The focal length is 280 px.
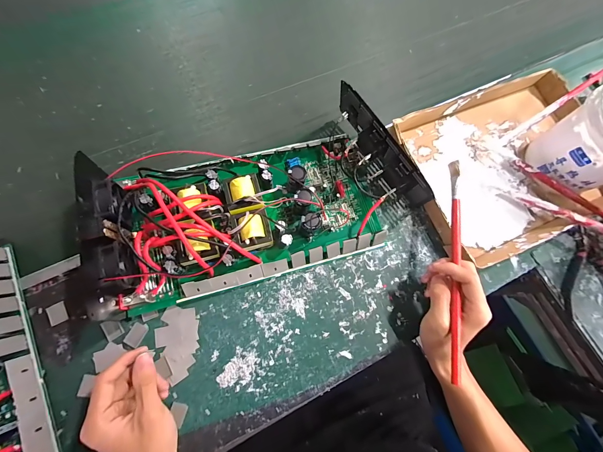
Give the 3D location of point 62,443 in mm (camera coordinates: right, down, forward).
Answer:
(-253, 230, 299)

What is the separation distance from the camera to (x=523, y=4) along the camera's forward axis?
3.394 ft

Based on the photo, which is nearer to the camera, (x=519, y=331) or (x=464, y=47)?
(x=519, y=331)

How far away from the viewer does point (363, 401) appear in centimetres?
50.1

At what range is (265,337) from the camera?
0.348 metres

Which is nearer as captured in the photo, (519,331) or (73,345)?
(73,345)

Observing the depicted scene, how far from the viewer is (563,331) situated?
41.0 cm

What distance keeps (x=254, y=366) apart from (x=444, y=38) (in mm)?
1567

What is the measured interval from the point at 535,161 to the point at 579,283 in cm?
18.7

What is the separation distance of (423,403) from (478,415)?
206 mm

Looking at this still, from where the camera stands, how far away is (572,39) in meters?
1.039

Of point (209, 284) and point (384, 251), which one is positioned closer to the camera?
point (209, 284)

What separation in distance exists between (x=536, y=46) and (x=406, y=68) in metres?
0.557

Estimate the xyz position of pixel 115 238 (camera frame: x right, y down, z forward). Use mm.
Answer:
(-206, 14, 313)

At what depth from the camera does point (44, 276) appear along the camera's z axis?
353 mm

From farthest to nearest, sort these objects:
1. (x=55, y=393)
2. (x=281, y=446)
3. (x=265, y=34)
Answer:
(x=265, y=34)
(x=281, y=446)
(x=55, y=393)

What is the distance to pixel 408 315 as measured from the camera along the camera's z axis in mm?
371

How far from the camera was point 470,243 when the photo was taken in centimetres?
40.2

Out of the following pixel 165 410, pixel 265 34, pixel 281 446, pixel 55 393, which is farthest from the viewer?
pixel 265 34

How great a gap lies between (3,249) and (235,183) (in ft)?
0.982

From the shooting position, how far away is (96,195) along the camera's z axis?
0.319m

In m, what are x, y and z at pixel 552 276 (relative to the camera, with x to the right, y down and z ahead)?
(0.354, 0.072, 0.400)

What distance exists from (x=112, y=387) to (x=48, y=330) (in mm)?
133
